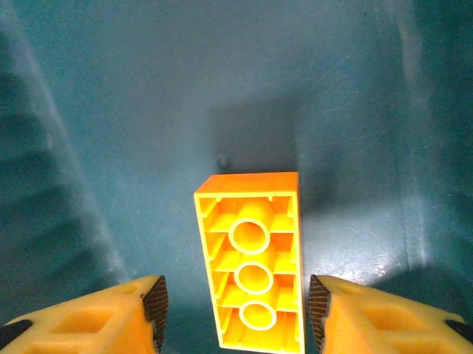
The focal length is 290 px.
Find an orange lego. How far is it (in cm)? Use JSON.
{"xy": [248, 210], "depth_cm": 8.8}
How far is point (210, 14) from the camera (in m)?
0.09
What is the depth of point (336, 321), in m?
0.07
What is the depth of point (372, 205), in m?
0.10
